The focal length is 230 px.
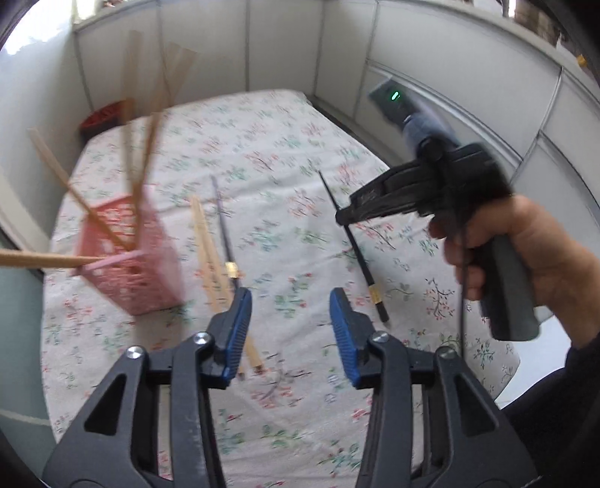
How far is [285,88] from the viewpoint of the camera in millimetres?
1080

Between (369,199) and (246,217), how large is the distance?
0.173m

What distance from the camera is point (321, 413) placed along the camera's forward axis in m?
0.156

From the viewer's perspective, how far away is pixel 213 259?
0.245 metres

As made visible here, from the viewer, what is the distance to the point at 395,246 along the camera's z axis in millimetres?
270

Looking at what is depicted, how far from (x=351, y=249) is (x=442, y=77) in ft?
2.305

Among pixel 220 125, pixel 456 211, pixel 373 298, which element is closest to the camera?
pixel 456 211

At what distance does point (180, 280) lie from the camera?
0.221m

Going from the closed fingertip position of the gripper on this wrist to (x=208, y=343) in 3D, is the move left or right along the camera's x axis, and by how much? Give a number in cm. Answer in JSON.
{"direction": "left", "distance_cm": 3.0}

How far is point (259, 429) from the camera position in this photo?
5.68 inches

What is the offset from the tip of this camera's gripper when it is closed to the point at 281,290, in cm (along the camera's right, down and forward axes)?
(-0.9, 2.0, 9.9)

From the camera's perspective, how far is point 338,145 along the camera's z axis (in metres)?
0.401

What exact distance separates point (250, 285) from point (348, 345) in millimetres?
170

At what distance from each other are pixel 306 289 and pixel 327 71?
119.4 centimetres

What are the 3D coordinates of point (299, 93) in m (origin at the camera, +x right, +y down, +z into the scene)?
(0.029, -0.430, 0.598)

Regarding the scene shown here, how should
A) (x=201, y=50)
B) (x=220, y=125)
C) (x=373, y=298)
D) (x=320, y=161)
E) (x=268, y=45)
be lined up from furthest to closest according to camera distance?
(x=268, y=45)
(x=201, y=50)
(x=220, y=125)
(x=320, y=161)
(x=373, y=298)

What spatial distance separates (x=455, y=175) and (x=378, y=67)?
0.915 meters

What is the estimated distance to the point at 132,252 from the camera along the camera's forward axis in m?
0.132

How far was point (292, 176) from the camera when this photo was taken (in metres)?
0.339

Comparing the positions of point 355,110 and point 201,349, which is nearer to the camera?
point 201,349

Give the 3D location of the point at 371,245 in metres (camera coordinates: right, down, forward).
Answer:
(0.099, 0.011, 0.268)

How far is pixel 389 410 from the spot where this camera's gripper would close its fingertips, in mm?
93

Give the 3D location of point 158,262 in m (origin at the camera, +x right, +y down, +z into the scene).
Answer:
(-0.105, 0.020, 0.163)

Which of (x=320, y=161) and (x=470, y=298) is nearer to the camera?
(x=470, y=298)

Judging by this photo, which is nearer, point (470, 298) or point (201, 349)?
point (201, 349)

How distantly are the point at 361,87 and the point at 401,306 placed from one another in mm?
980

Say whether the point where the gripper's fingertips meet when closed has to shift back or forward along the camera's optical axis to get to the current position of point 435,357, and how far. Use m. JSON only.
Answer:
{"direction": "back", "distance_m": 0.073}
